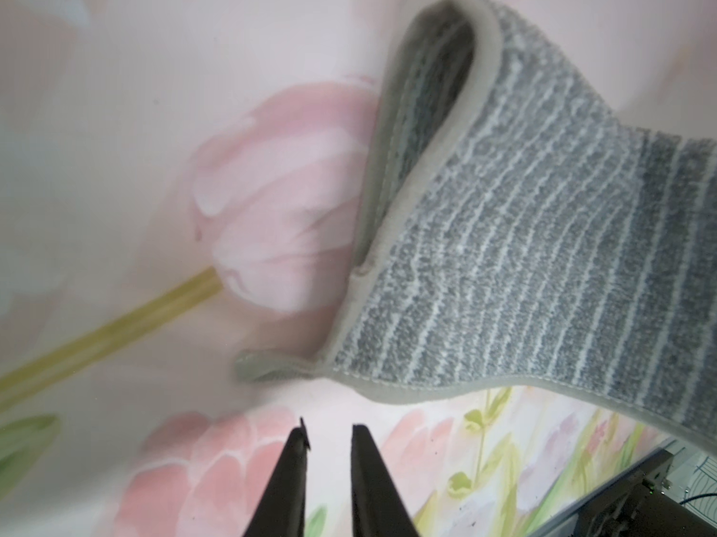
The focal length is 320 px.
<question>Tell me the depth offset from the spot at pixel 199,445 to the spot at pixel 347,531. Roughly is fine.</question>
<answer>I'd say 49 mm.</answer>
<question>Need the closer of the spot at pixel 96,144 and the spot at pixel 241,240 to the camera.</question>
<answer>That's the spot at pixel 96,144.</answer>
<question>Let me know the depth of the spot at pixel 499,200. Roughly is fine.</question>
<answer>Depth: 102 mm.</answer>
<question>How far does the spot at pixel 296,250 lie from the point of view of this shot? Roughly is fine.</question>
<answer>Close to 97 mm.</answer>
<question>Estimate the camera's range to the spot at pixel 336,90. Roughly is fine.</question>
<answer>90 mm from the camera.</answer>
